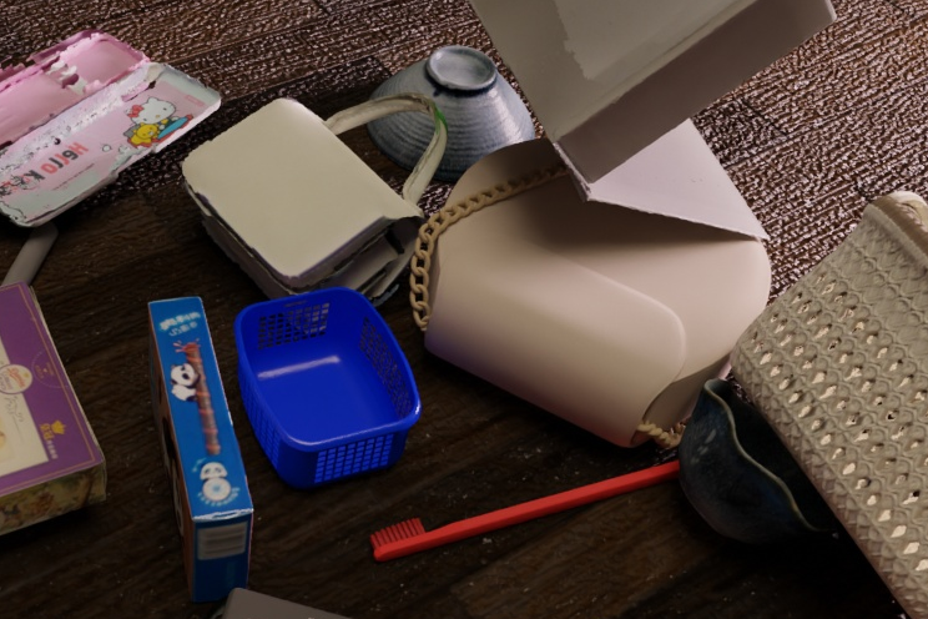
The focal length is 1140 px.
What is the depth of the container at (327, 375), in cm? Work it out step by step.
Endpoints: (302, 293), (352, 477)
Actual span ≈ 11.6 cm
Span in the image = sqrt((352 - 302)^2 + (477 - 293)^2) = 191 px
Depth = focal length * actual span / span in the image = 1140 * 11.6 / 191 = 69.2 cm
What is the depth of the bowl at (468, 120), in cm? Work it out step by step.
Endpoints: (384, 154), (506, 79)
Actual span ≈ 11.1 cm
Span in the image = sqrt((506 - 384)^2 + (154 - 79)^2) = 143 px
Depth = focal length * actual span / span in the image = 1140 * 11.1 / 143 = 88.5 cm
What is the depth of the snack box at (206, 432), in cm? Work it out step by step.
Endpoints: (168, 299), (224, 599)
Actual span ≈ 17.1 cm
Span in the image = sqrt((224 - 168)^2 + (599 - 299)^2) = 305 px
Depth = focal length * actual span / span in the image = 1140 * 17.1 / 305 = 63.9 cm
